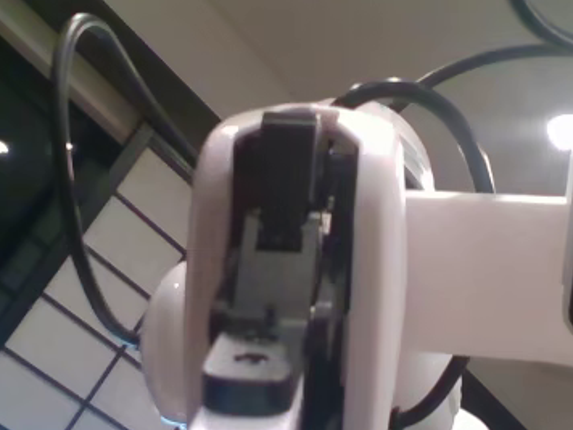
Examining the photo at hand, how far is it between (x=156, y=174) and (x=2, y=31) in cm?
72.4

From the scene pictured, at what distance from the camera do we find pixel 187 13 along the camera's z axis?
135.55 inches

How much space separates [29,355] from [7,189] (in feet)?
2.50

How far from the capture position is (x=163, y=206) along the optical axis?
3.65m

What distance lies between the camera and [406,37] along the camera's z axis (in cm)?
301.4

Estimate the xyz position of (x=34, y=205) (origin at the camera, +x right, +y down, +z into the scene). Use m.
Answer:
(-0.907, -0.033, 3.562)

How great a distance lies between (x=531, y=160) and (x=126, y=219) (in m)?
1.44

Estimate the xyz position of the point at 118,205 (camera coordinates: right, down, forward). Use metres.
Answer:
(-0.607, -0.034, 3.561)

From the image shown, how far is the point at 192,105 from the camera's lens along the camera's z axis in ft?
11.27

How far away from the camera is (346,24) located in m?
3.12

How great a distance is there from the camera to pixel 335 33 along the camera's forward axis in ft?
10.51

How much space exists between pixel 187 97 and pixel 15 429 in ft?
4.10

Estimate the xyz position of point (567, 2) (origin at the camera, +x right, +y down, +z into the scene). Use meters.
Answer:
(0.691, -0.519, 2.476)

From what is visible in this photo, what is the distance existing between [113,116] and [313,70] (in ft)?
2.54

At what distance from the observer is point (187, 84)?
11.078 feet

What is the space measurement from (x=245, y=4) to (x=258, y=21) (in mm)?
78

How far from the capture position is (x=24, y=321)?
3.03 metres

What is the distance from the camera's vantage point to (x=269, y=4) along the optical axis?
3283 millimetres
